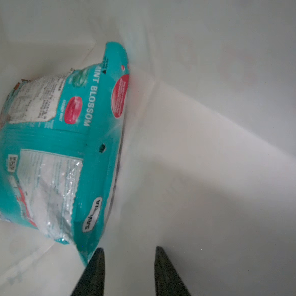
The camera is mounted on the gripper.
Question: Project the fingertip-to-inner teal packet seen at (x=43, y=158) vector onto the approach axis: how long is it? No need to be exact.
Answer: Roughly 4 centimetres.

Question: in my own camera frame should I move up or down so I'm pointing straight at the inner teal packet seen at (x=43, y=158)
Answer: Up.

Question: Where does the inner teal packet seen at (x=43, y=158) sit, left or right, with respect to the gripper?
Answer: Left.

